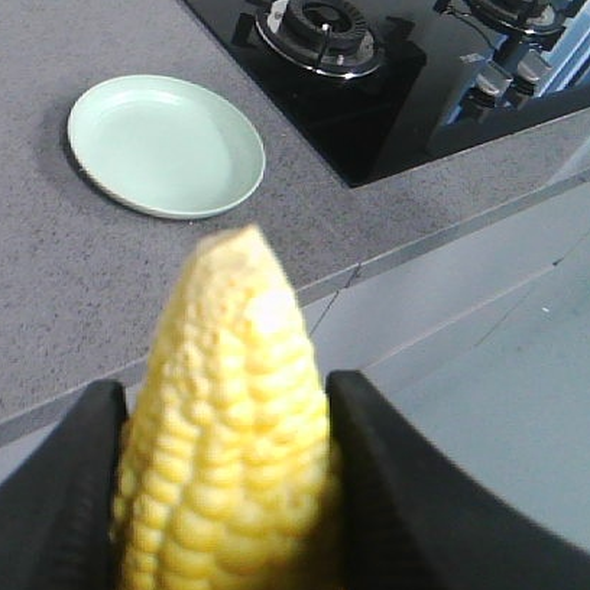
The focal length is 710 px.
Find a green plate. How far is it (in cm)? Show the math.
Pixel: (158, 140)
Opposite edges: (69, 115), (260, 178)
Size in pixels = √((260 − 69)² + (178 − 115)²) = 201 px
True size ≈ 19.5 cm
Depth = focal length × true size / size in pixels = 710 × 19.5 / 201 = 68.9 cm
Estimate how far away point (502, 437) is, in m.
1.659
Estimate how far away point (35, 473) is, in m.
0.091
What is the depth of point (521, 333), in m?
1.887
